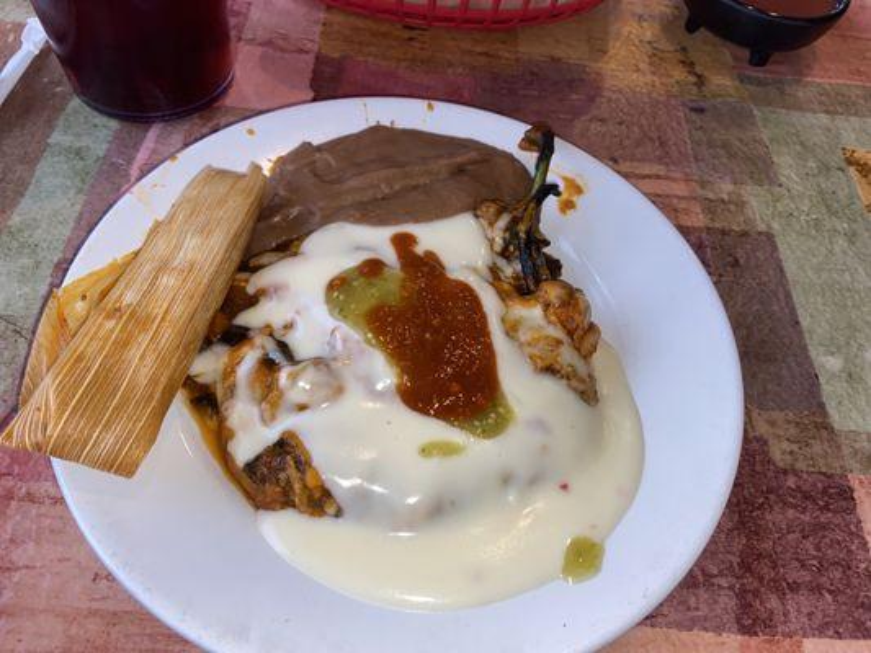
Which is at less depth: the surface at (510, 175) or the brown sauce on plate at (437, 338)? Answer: the brown sauce on plate at (437, 338)
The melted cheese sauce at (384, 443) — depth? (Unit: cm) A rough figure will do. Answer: approximately 44 centimeters
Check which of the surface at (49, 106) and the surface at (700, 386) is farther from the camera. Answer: the surface at (49, 106)
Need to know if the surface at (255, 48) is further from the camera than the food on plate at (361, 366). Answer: yes
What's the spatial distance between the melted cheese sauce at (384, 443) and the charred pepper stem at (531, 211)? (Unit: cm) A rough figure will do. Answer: approximately 13 centimeters
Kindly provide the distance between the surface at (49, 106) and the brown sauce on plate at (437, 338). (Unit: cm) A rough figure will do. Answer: approximately 29 centimeters
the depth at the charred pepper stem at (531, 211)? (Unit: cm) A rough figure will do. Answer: approximately 50 centimeters
